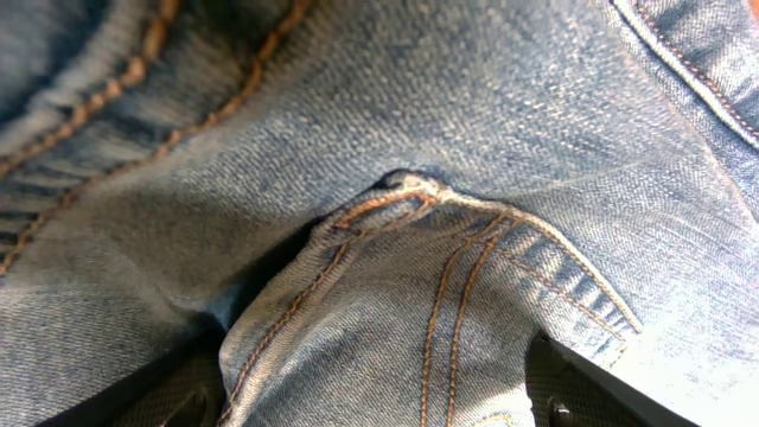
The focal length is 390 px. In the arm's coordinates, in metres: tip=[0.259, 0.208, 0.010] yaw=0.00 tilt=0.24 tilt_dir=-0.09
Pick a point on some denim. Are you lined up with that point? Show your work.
Denim: at (539, 114)
Where the gripper would land: (376, 350)
Offset right in the picture ≈ 0.026 m
Offset up in the picture ≈ 0.059 m
Picture right, in the arm's axes = (cos(yaw), sin(yaw)) = (cos(0.00), sin(0.00)) = (1.000, 0.000)
Picture up, in the arm's axes = (-sin(yaw), cos(yaw)) = (0.000, 1.000)
Move = offset right × picture right + offset up × picture up = 0.026 × (1.000, 0.000) + 0.059 × (0.000, 1.000) = (0.026, 0.059) m
Goal = tip + move = (0.259, 0.208) + (0.026, 0.059) = (0.285, 0.267) m
Length of the move = √(0.026² + 0.059²) = 0.064 m
Lined up (within 0.02 m)? 0.064 ≥ 0.02, so no
